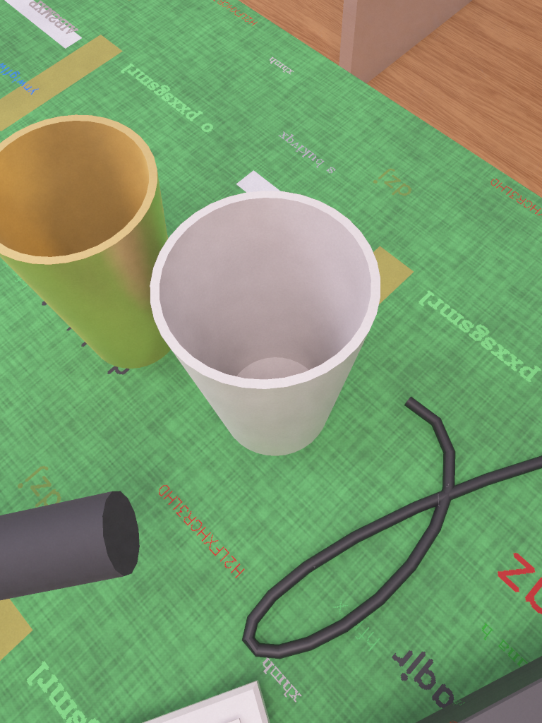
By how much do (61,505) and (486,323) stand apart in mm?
229

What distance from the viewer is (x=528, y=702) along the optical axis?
20.7cm

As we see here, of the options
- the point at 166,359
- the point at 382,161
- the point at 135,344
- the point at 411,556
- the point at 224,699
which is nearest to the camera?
the point at 224,699

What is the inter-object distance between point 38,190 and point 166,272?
0.085 m

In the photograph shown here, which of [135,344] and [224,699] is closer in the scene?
[224,699]

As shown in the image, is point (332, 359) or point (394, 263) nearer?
point (332, 359)

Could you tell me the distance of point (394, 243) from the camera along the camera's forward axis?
33.2 centimetres

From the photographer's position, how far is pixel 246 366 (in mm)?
300

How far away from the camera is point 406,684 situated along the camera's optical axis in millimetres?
244

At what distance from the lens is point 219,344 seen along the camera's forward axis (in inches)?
10.52

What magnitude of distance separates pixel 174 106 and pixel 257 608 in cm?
29.5

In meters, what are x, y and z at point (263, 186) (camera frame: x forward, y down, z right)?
(0.352, -0.100, -0.004)

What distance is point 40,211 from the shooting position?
25.5 cm

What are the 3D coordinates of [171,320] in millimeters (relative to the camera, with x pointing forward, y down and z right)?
(207, -14, -33)

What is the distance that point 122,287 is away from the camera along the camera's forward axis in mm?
232

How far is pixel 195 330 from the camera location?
0.238 metres

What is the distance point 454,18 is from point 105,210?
5.740 ft

